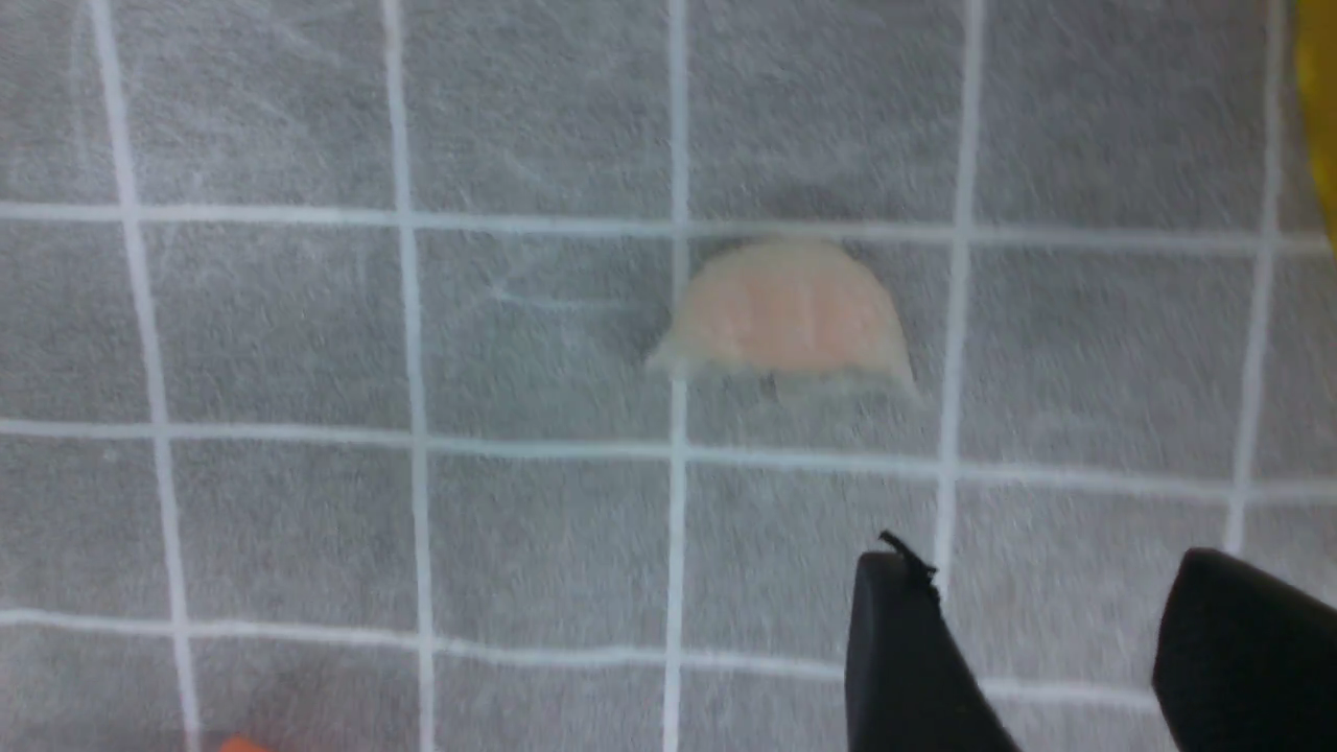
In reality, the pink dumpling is 2.7 centimeters wide.
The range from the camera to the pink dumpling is 16.1 centimeters.
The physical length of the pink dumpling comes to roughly 3.9 centimeters.
